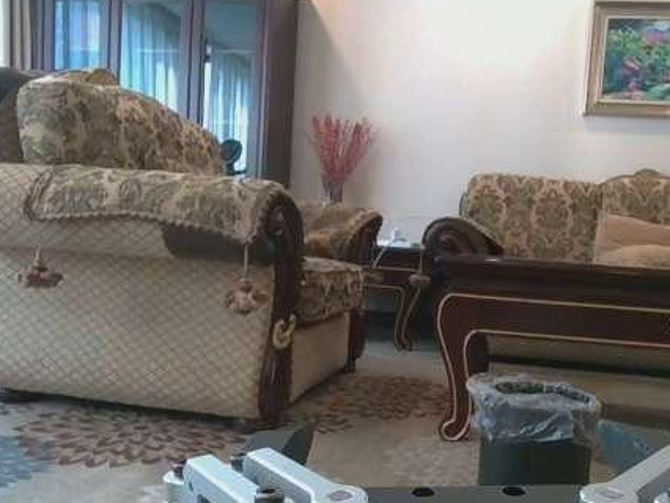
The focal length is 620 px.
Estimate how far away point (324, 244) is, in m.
2.320
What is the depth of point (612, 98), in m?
3.638
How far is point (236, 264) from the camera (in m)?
1.620
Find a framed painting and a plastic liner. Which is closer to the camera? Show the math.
Framed painting: at (659, 62), depth ≈ 357.5 cm
Plastic liner: at (519, 407), depth ≈ 112.3 cm
Comparison: 112.3 < 357.5
Closer: plastic liner
